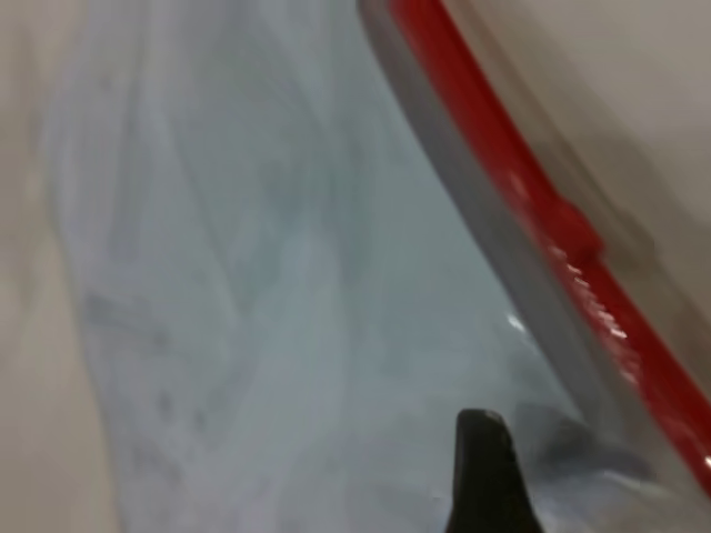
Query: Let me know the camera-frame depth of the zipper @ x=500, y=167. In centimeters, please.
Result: 15.4cm
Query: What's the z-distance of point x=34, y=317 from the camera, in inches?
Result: 15.2in
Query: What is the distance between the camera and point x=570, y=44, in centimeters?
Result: 15.6cm
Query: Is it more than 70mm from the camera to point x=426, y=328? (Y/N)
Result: Y
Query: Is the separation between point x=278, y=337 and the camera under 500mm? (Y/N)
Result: Y
